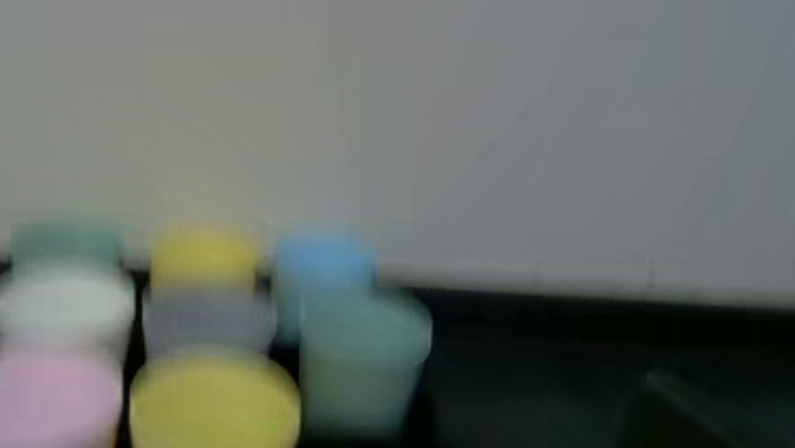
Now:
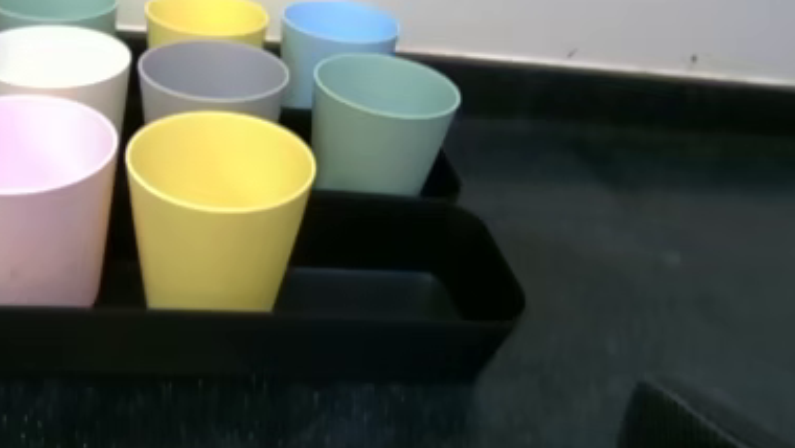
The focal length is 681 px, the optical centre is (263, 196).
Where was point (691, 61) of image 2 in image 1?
[650, 278]
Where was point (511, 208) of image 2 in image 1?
[490, 433]
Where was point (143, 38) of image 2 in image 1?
[145, 272]
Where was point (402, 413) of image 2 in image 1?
out of view
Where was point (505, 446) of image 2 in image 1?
out of view
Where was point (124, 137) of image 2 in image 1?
[125, 374]
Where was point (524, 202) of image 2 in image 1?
[502, 426]
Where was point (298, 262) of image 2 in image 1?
out of view
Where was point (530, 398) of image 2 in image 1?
out of view
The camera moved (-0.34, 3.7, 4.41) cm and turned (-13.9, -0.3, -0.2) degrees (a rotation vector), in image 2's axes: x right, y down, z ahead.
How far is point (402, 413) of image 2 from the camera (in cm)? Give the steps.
Same point in image 1: out of view, so can't triangulate
Depth by eye ~ 27.8 cm
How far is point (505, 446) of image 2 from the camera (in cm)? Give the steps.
Same point in image 1: out of view, so can't triangulate
Depth by eye ~ 26.9 cm
